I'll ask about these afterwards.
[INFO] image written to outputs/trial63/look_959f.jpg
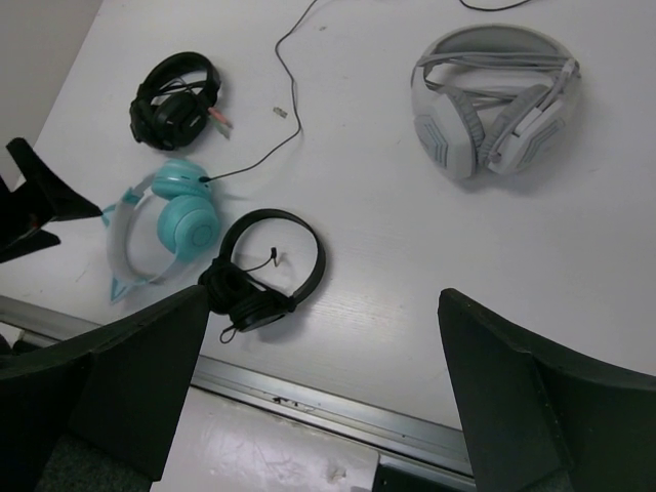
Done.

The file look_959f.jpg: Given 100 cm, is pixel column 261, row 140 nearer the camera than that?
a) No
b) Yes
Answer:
b)
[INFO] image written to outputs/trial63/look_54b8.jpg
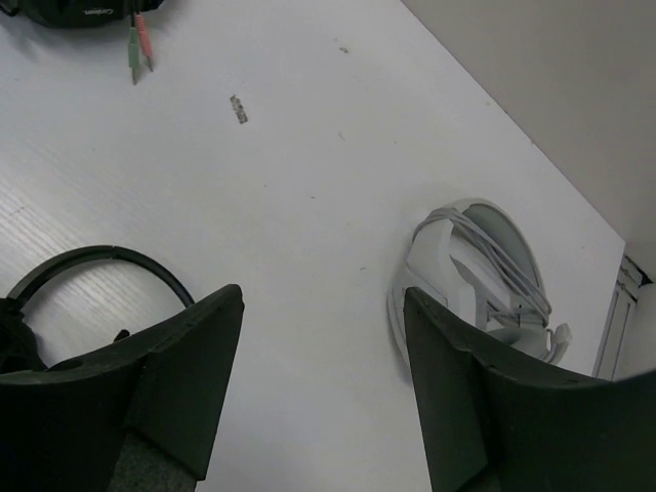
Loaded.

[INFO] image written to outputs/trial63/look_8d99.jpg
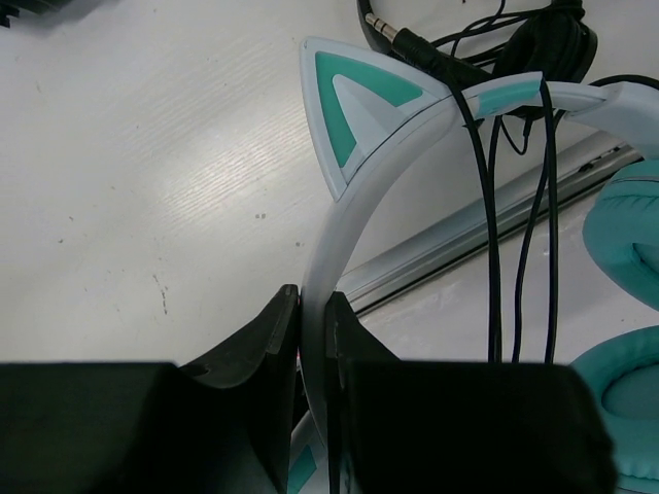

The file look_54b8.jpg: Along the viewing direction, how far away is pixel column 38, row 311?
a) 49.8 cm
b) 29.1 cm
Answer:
b)
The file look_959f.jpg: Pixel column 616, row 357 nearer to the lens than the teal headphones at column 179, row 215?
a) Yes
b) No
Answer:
a)
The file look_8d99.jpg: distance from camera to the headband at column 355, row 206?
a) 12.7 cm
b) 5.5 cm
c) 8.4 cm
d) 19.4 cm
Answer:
a)
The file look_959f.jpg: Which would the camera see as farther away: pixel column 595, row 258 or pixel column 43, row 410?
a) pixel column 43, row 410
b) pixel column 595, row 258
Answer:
b)
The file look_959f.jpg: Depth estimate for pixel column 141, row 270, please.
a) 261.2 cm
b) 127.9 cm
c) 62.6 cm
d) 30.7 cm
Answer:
c)
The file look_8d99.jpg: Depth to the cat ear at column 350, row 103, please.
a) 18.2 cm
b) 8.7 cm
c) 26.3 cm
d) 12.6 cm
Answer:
d)
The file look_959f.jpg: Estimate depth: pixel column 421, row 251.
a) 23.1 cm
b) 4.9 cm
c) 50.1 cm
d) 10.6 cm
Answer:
c)
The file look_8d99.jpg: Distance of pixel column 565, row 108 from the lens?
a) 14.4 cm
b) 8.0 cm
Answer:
a)
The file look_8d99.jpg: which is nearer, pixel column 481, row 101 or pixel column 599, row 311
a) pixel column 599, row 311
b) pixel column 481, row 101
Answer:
b)
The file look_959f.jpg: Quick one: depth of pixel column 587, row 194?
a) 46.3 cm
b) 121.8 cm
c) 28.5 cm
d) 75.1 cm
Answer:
a)
